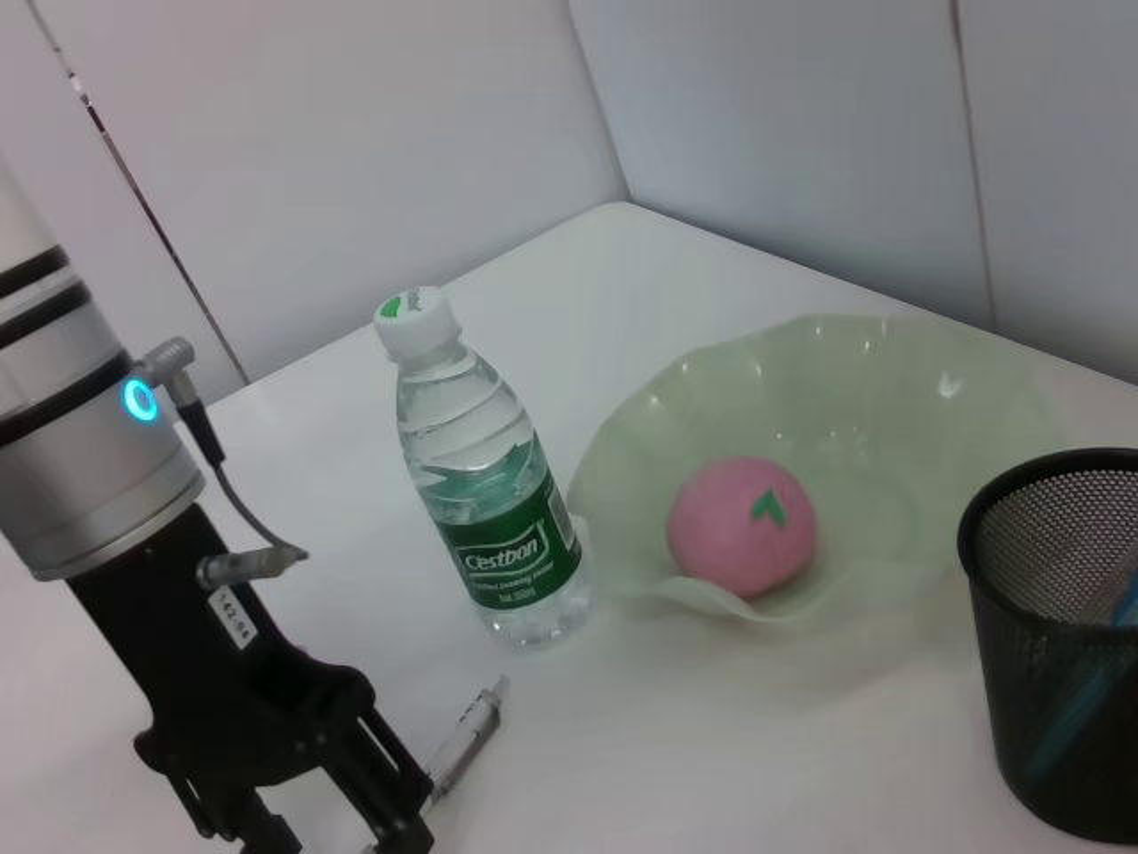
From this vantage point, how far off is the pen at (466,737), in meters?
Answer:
about 0.472 meters
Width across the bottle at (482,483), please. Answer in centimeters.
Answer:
about 5.9 centimeters
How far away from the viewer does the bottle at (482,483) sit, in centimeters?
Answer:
about 46.5 centimeters
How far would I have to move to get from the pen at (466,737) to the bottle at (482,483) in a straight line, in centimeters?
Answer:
about 11.2 centimeters
